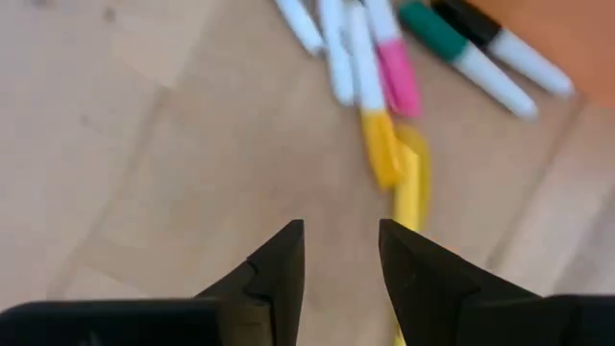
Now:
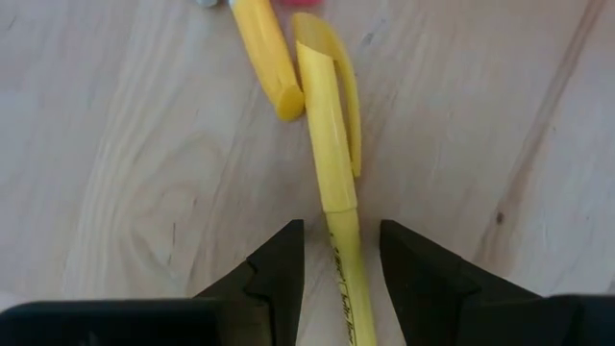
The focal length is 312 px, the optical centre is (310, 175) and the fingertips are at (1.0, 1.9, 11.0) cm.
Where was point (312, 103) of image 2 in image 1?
[404, 181]
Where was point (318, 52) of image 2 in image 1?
[413, 152]
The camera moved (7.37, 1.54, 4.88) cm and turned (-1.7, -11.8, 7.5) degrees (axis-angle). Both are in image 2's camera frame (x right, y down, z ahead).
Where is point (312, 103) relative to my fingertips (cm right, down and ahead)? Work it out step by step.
In image 1: (404, 181)
Lens distortion: small
Without the rotation = (404, 181) rotated by (1.7, 11.8, -7.5) degrees = (479, 154)
Parallax in x = 479 − 312 = 167 px
Pixels from centre = 479 − 310 = 169 px
Depth = (focal length × move right − pixels from centre × move ahead) / parallax = (312 × 7.37 − 169 × 4.88) / 167 = (2299.44 − 824.72) / 167 = 1474.72 / 167 = 8.8 cm
Right of the camera = (x − centre x) × depth / focal length = (312 − 310) × 8.8 / 312 = 0.1 cm
Down from the camera = (y − centre y) × depth / focal length = (103 − 175) × 8.8 / 312 = -2.0 cm
Offset = (right, down, depth) − fingertips = (0.1, -2.0, 8.8) − (1.0, 1.9, 11.0) = (-0.9, -3.9, -2.2) cm
Between the fingers? no
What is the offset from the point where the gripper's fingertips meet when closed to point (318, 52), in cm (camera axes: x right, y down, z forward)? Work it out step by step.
In image 1: (413, 152)
Lens distortion: small
Without the rotation = (413, 152) rotated by (1.7, 11.8, -7.5) degrees = (486, 121)
Parallax in x = 486 − 318 = 168 px
Pixels from centre = 486 − 310 = 176 px
Depth = (focal length × move right − pixels from centre × move ahead) / parallax = (312 × 7.37 − 176 × 4.88) / 168 = (2299.44 − 858.88) / 168 = 1440.56 / 168 = 8.6 cm
Right of the camera = (x − centre x) × depth / focal length = (318 − 310) × 8.6 / 312 = 0.2 cm
Down from the camera = (y − centre y) × depth / focal length = (52 − 175) × 8.6 / 312 = -3.4 cm
Offset = (right, down, depth) − fingertips = (0.2, -3.4, 8.6) − (1.0, 1.9, 11.0) = (-0.8, -5.3, -2.4) cm
Between the fingers? no
